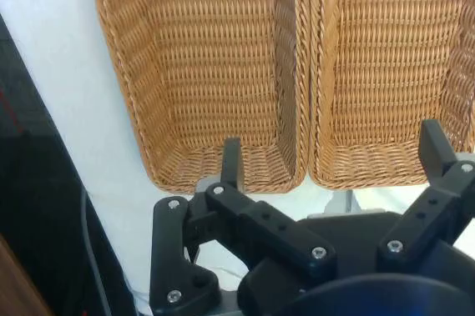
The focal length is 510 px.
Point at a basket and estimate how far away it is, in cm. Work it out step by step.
Position in the image: (212, 70)
Opposite edges: (123, 95), (309, 95)
Size in the image = 309 - 123 = 186 px
Real size ≈ 19.8 cm
Distance from the camera = focal length × real size / size in the image = 510 × 19.8 / 186 = 54.3 cm
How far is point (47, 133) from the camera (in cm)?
167.4
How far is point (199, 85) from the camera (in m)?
0.598
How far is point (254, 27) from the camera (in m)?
0.547
